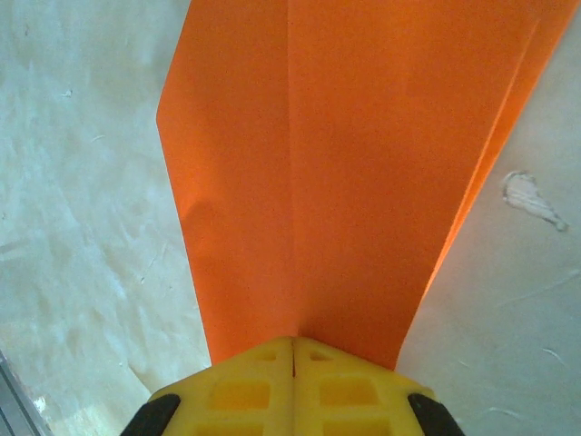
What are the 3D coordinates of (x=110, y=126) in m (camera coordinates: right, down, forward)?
(-0.072, -0.038, 0.142)

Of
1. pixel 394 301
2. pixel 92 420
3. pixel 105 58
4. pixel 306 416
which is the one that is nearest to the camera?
pixel 306 416

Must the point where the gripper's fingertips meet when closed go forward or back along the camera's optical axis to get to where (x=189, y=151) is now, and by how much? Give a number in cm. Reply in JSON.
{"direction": "forward", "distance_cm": 1.9}

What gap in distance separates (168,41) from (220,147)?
0.152ft

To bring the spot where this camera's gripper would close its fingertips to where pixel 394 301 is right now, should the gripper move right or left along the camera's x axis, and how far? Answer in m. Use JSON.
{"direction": "right", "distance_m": 0.022}

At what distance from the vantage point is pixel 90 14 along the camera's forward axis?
146 millimetres

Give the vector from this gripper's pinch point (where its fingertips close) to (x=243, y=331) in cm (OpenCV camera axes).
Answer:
(-1.4, -0.3, 1.1)

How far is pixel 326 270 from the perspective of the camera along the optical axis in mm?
87

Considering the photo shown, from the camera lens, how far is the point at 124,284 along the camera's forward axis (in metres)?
0.14

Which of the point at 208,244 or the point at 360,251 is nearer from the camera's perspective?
the point at 360,251

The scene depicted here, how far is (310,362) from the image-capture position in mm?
76

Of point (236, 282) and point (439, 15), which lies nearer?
point (439, 15)

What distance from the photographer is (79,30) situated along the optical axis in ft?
0.50

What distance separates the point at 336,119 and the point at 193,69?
5.2 centimetres

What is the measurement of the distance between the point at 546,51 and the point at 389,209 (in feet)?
0.13

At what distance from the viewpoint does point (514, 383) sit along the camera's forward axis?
67mm

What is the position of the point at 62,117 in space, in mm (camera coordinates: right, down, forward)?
(-107, -49, 165)

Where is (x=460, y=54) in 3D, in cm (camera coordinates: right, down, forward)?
(3.2, -3.1, 6.6)

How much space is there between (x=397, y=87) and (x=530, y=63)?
0.02 m

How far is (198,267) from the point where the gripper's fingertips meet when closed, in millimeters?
42

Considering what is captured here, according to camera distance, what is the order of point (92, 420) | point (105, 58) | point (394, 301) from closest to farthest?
point (394, 301) → point (105, 58) → point (92, 420)

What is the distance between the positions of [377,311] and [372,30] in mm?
61

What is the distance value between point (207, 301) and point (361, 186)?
63 mm

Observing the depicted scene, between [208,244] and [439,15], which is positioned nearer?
[439,15]

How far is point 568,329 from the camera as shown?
0.06m

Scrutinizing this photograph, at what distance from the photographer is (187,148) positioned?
0.11 metres

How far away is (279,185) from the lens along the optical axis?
3.66 inches
